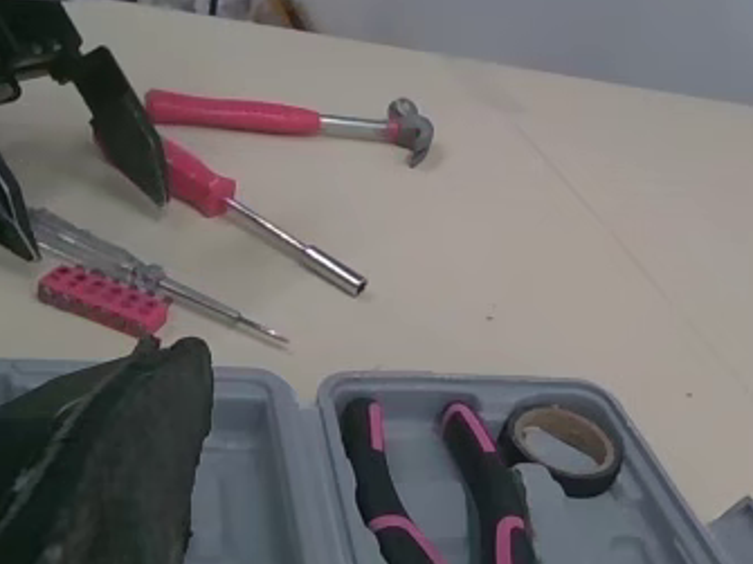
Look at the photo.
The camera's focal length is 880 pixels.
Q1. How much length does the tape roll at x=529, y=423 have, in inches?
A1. 1.7 inches

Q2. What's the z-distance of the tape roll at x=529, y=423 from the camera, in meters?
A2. 0.326 meters

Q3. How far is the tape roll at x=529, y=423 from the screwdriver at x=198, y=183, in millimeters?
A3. 199 millimeters

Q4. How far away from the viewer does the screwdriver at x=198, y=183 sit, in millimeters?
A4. 415 millimeters

